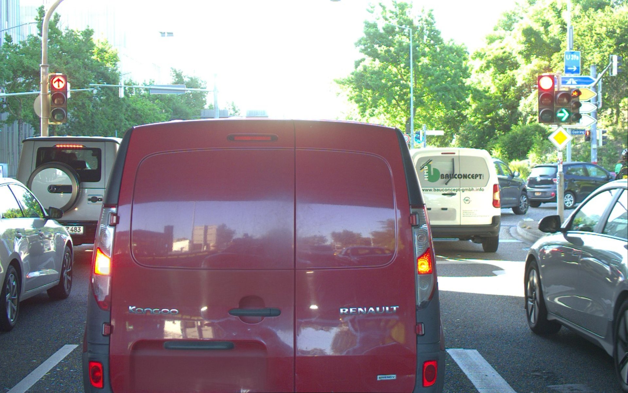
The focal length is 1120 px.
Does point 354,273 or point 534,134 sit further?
point 534,134

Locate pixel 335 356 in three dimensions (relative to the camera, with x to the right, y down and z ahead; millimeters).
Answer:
(107, 732, 5048)

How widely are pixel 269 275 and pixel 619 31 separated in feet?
221

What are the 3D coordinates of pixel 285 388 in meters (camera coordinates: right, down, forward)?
(-0.12, 0.88, 5.07)

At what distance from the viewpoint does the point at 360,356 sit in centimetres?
505

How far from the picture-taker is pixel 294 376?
16.5 ft

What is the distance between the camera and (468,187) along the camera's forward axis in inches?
742

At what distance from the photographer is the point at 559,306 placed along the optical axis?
31.8 ft

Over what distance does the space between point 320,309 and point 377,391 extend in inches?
17.5

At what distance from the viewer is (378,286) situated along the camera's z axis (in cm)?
513

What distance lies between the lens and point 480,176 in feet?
61.9

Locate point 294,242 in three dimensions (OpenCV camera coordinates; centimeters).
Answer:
(-8, 22, 505)

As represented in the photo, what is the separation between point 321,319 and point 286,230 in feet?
1.41

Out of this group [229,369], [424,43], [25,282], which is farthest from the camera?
[424,43]

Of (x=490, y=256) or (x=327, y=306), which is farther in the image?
(x=490, y=256)

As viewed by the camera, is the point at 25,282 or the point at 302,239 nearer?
the point at 302,239

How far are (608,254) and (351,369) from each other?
3815 mm

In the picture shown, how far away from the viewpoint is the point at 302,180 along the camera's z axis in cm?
512

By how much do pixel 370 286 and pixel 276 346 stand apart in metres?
0.50

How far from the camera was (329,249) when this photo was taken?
16.7 feet

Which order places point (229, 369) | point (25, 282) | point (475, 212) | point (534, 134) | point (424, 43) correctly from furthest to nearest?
point (534, 134)
point (424, 43)
point (475, 212)
point (25, 282)
point (229, 369)

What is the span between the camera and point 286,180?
511 cm

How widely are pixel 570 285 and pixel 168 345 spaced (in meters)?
5.07
